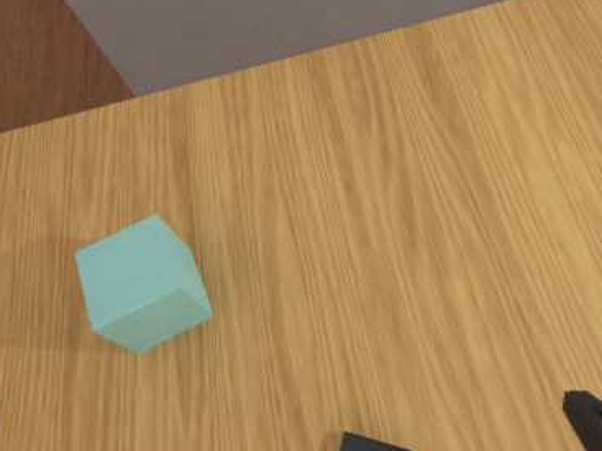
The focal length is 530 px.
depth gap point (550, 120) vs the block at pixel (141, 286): 4.9 cm.
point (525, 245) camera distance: 28.3 cm.
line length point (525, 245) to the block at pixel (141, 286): 20.4 cm.
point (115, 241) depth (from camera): 28.1 cm.
